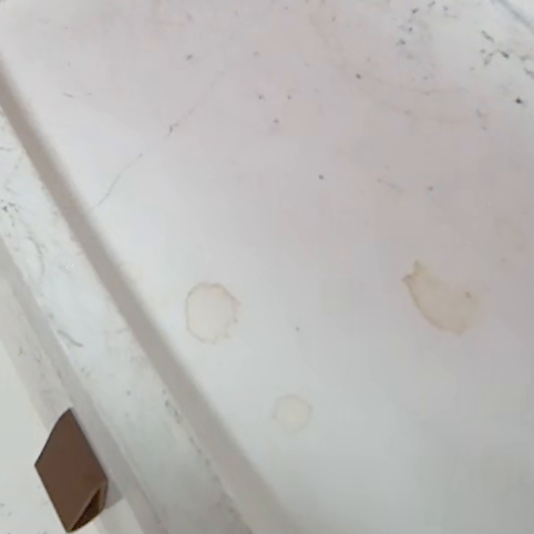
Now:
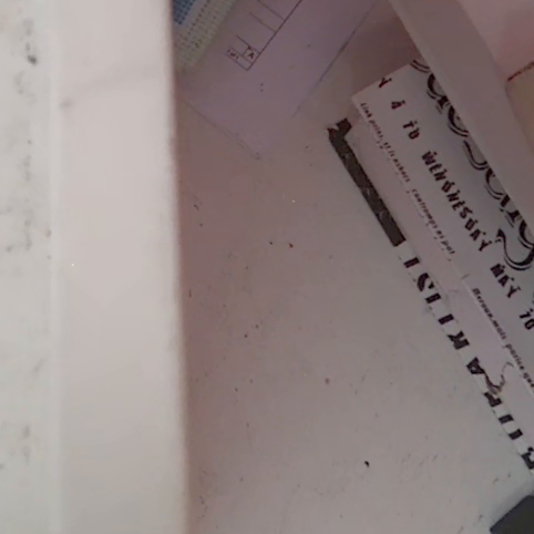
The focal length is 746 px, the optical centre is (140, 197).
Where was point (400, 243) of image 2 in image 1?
out of view
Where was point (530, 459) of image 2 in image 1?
out of view
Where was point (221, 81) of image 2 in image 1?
hidden
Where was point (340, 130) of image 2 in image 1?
out of view
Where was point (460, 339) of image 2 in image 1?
out of view
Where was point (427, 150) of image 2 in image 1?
out of view
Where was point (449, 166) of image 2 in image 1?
out of view
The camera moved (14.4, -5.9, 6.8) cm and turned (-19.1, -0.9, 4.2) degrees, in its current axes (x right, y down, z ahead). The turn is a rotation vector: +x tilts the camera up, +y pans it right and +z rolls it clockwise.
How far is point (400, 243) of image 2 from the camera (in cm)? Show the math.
Same point in image 1: out of view, so can't triangulate
Depth by eye ≈ 36.5 cm
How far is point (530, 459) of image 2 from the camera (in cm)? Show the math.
Same point in image 1: out of view, so can't triangulate
Depth by eye ≈ 34.2 cm
